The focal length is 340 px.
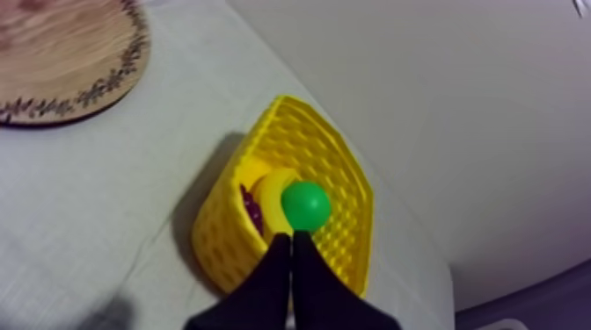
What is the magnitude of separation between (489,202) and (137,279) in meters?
0.76

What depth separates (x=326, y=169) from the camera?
44.4 centimetres

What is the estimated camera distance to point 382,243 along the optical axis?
60.7cm

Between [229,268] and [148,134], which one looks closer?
[229,268]

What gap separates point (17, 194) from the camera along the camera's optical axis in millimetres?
196

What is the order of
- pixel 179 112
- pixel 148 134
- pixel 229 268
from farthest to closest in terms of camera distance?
pixel 179 112 → pixel 148 134 → pixel 229 268

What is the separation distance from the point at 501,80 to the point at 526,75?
56 mm

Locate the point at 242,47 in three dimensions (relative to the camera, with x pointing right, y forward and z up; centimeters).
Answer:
(-10.6, 54.8, 20.1)

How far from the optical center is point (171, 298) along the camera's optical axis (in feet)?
0.88

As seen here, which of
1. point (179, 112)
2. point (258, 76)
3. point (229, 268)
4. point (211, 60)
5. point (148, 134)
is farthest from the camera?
point (258, 76)

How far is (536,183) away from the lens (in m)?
0.68

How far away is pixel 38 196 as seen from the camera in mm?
211

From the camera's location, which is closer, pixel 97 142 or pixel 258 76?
pixel 97 142

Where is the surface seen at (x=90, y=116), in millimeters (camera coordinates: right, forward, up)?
(-207, 281, 48)

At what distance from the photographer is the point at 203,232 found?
280 millimetres

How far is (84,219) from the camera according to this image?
23.8 centimetres

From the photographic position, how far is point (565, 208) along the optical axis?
70.6 cm

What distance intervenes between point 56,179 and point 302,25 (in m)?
0.49

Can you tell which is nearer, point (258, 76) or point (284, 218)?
point (284, 218)

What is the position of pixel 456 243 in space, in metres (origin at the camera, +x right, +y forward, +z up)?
(0.396, 0.821, -0.203)

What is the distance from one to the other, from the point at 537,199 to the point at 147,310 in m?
0.85

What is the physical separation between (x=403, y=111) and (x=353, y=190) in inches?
11.32

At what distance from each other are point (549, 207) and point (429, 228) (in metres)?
0.33
